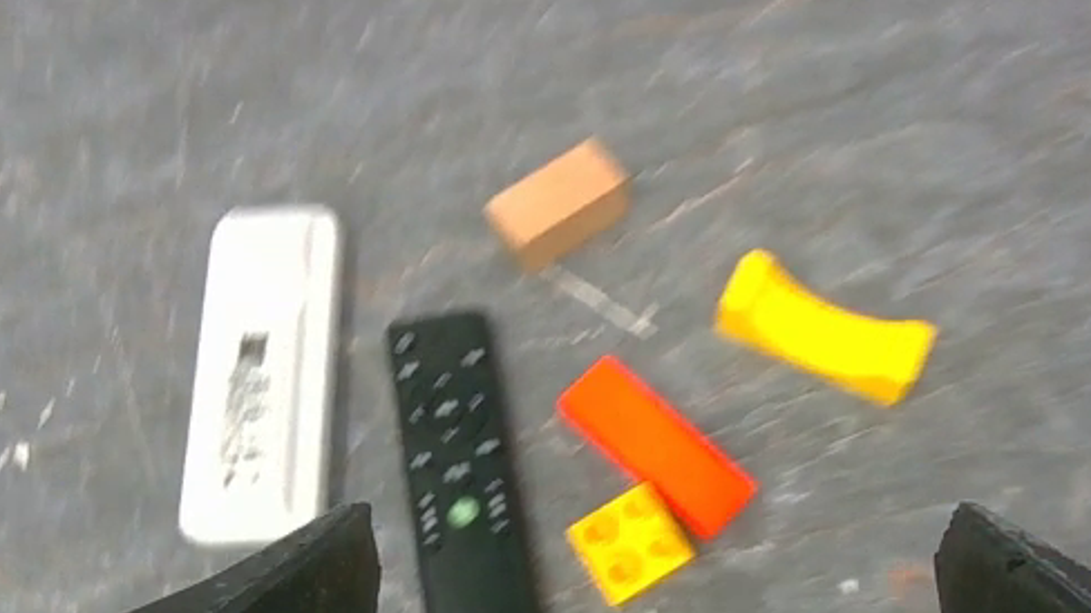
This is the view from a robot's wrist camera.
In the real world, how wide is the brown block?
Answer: approximately 3.4 cm
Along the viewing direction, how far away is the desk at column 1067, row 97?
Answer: approximately 42.4 cm
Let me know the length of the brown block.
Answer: approximately 5.4 cm
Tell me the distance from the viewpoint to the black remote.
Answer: approximately 33.9 cm
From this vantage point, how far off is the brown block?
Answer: approximately 37.2 cm
